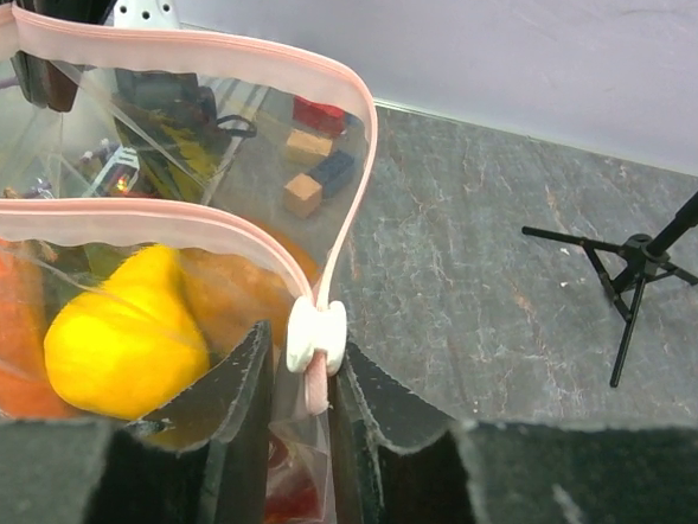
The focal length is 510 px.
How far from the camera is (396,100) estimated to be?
76.8cm

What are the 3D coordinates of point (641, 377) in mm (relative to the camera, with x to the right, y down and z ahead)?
(269, 107, 493)

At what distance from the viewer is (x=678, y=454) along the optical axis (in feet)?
0.113

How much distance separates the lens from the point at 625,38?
65.4cm

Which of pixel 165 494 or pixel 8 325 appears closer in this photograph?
pixel 165 494

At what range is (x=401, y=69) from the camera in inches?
29.04

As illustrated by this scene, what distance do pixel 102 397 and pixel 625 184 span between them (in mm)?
661

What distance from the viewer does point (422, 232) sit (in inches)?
22.08

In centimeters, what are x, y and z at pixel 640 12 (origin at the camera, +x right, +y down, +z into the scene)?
(33.8, -29.1, 63.0)

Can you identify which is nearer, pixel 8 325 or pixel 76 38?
pixel 76 38

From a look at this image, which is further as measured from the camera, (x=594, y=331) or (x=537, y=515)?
(x=594, y=331)

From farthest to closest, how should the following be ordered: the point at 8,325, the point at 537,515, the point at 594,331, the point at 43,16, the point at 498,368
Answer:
the point at 594,331
the point at 498,368
the point at 8,325
the point at 43,16
the point at 537,515

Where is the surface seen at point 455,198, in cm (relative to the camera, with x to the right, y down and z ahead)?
(12.1, -7.3, 60.2)

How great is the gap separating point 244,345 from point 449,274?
1.427 ft

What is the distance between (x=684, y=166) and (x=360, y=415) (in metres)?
0.776

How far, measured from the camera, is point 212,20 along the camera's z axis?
0.732 m

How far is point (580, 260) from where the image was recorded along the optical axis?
573mm

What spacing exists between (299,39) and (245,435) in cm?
74.2

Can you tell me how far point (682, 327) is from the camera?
539mm

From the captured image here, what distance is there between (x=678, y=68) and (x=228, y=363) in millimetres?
757

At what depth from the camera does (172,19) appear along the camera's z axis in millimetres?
414

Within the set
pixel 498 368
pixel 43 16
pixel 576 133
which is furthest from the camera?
pixel 576 133

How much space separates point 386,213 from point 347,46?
0.298m
